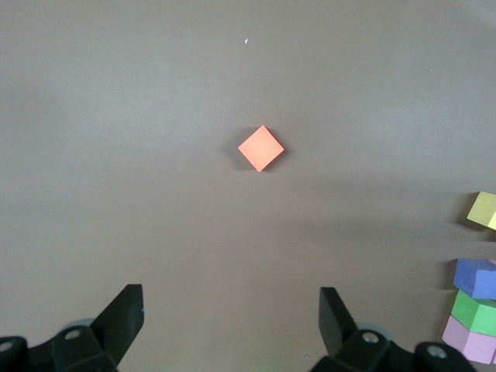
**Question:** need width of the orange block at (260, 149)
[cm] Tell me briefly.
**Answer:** I'd put it at 6.0 centimetres.

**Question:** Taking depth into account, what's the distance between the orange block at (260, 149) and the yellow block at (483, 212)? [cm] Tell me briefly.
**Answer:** It comes to 45.6 centimetres.

